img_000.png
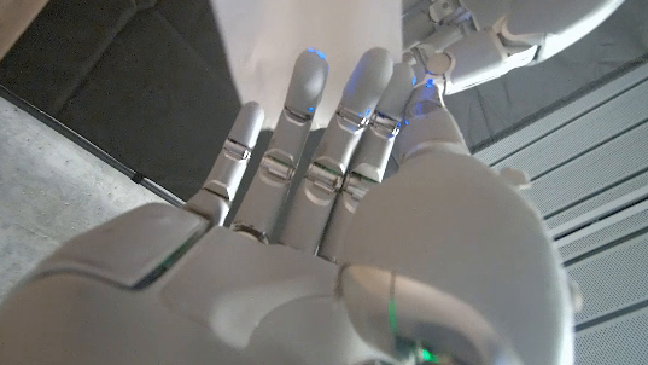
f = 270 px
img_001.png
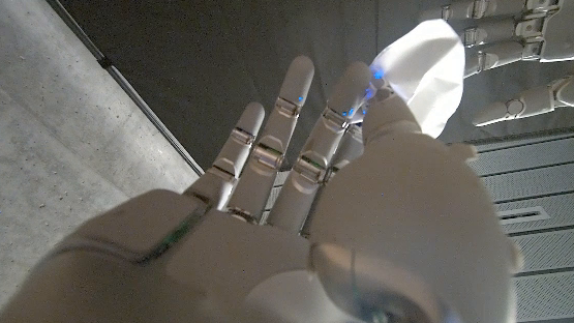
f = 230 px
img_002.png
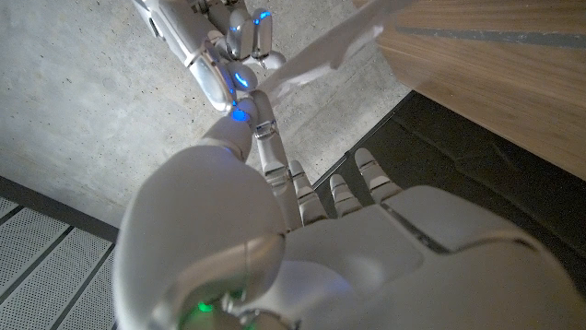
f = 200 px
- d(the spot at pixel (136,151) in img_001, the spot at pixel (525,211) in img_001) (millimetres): 1988
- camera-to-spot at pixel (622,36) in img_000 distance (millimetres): 630
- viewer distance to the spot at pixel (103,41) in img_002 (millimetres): 704
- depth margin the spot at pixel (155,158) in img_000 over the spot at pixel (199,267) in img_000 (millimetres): 649
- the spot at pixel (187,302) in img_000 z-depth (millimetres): 54
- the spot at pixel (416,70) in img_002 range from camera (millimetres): 625
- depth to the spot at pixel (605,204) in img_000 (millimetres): 1161
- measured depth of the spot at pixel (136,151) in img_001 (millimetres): 856
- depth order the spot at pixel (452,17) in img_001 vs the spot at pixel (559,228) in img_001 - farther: spot at pixel (559,228) in img_001
